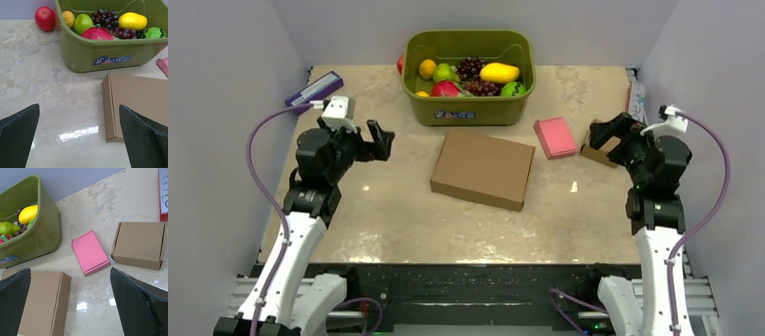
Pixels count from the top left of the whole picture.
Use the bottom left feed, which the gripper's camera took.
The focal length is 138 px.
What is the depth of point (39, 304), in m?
0.387
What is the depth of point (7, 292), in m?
0.095
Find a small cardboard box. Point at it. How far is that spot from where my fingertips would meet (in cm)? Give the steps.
Where the fingertips would meet: pixel (69, 270), depth ≈ 14.9 cm
Small cardboard box: pixel (140, 245), depth ≈ 32.8 cm
Forward = object depth - fingertip depth = 32.8 - 14.9 = 17.9 cm
Right of the fingertips ≈ 16.7 cm
Down from the fingertips ≈ -3.9 cm
Straight-line distance = sqrt(forward^2 + right^2 + down^2) = sqrt(17.9^2 + 16.7^2 + (-3.9)^2) = 24.8 cm
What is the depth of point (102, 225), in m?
0.471
